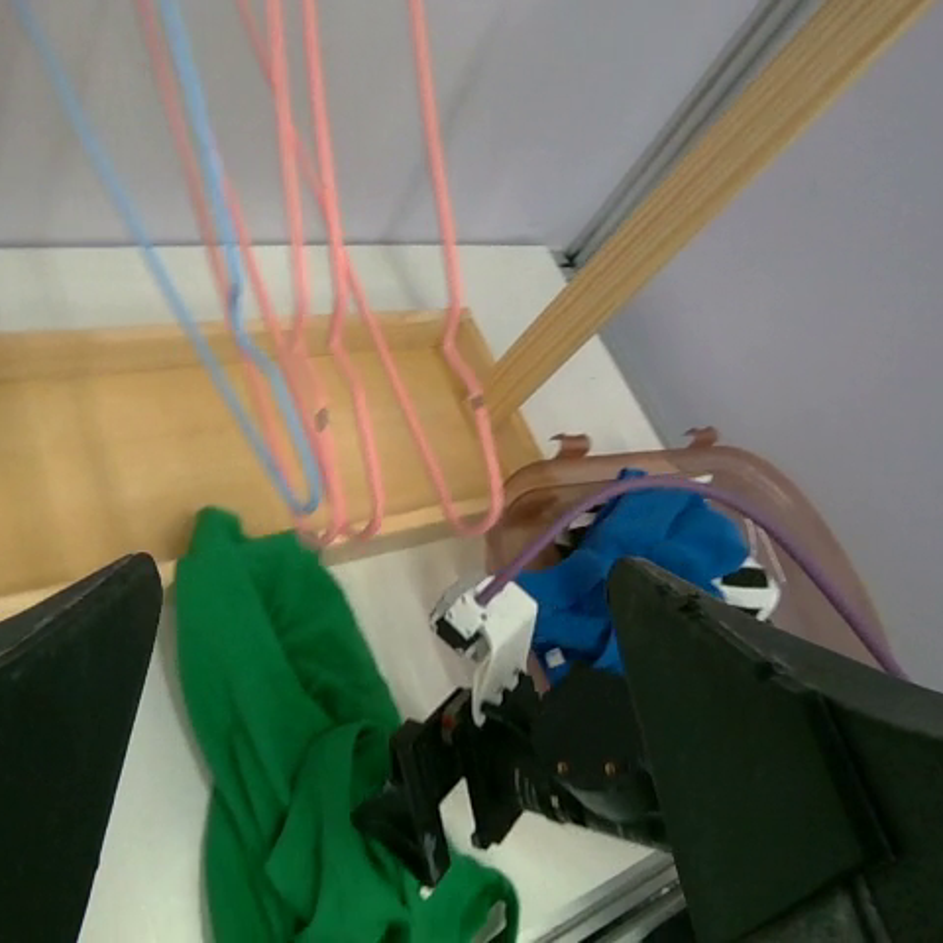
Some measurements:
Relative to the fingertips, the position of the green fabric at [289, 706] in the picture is lower.
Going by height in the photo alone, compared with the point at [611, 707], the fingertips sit higher.
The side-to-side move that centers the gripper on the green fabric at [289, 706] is 8 cm left.
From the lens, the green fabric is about 56 cm away.
